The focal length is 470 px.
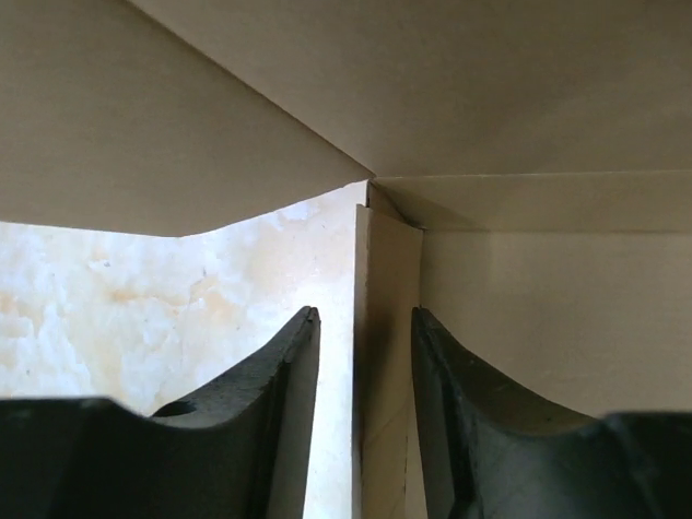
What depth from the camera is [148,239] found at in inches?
9.25

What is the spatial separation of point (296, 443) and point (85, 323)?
0.633 feet

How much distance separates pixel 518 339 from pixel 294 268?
0.097 m

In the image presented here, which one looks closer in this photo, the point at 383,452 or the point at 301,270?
the point at 383,452

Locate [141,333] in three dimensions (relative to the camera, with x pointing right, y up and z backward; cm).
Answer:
(-9.9, -3.6, -23.3)

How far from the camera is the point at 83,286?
247 millimetres

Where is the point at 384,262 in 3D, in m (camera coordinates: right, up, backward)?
(0.012, -0.001, -0.145)

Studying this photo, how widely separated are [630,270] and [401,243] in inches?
3.20

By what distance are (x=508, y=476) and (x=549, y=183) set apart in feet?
0.361

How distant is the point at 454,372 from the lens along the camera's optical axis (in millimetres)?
92

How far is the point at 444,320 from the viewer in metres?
0.180

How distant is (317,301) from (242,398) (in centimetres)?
12.3

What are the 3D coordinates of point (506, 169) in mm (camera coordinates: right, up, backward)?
(46, 26, -133)

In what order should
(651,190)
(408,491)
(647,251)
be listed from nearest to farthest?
(651,190), (647,251), (408,491)

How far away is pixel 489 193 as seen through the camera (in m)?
0.150

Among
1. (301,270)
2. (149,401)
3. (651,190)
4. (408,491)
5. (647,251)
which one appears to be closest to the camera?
(651,190)

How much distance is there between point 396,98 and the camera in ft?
0.305

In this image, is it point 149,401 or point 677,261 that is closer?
point 677,261

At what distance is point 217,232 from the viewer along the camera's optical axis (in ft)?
0.728

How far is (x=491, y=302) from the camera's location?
0.175m

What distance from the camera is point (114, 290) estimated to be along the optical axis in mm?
240

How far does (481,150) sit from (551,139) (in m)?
0.017

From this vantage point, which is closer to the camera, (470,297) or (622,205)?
(622,205)
